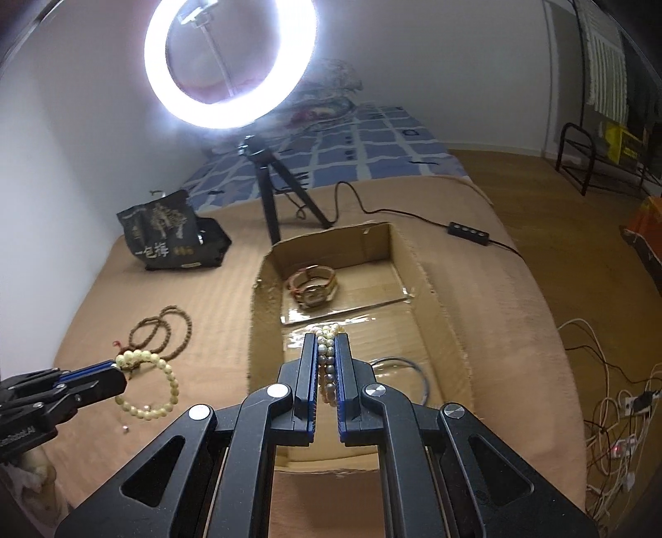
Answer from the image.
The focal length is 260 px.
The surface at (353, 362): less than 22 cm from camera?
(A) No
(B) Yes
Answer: B
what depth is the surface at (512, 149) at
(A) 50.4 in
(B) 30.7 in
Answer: A
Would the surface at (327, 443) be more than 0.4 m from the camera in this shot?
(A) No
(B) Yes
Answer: A
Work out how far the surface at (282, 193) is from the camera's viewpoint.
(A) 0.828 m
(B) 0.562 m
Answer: B
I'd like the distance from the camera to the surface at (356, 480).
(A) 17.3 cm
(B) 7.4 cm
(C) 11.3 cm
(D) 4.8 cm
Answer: A
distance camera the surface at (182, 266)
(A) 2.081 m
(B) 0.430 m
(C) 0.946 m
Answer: B
